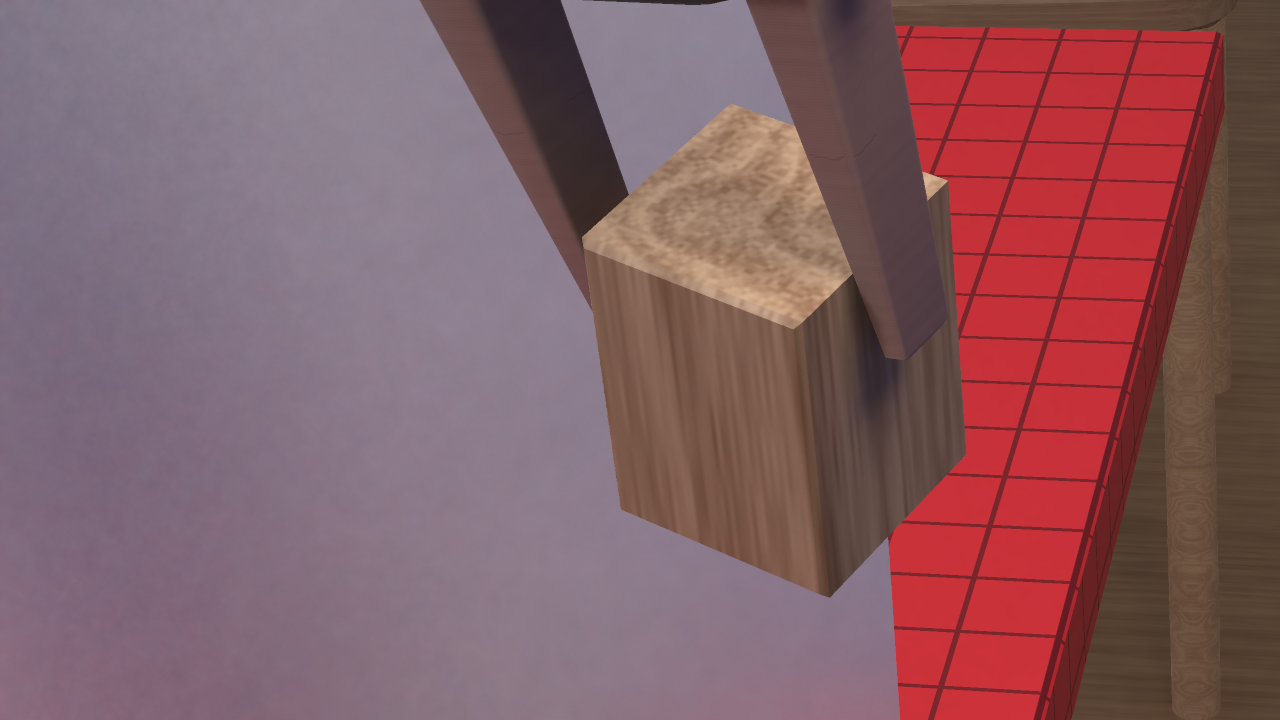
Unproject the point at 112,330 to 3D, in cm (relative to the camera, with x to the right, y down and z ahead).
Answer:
(-10.4, -0.6, 78.7)

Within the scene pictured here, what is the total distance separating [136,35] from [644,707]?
21.2 cm

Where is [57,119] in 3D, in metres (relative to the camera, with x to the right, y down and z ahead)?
(-0.112, -0.046, 0.763)

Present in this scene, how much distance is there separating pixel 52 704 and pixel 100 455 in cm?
5.6

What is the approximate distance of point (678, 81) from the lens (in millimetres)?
826

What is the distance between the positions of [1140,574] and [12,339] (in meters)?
1.71

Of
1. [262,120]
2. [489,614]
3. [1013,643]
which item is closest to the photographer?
[262,120]

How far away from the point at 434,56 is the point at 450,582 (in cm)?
12.1

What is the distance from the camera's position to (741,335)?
2.090 ft

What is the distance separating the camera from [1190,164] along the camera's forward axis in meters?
1.19

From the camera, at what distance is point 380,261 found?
2.656 feet

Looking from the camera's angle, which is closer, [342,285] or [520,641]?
[342,285]

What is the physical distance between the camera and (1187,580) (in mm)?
2238

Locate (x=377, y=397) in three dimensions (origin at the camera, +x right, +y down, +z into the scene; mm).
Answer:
(-54, 8, 822)

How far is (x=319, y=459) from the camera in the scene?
2.696 feet

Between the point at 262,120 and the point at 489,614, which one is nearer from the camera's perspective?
the point at 262,120

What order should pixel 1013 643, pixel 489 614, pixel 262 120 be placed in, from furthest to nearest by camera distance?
1. pixel 1013 643
2. pixel 489 614
3. pixel 262 120

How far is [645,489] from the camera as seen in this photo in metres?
0.68

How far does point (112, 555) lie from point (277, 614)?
0.04 m

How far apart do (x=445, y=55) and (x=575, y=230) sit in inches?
5.23

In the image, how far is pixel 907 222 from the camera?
0.63 metres

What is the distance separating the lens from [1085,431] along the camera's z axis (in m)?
1.05
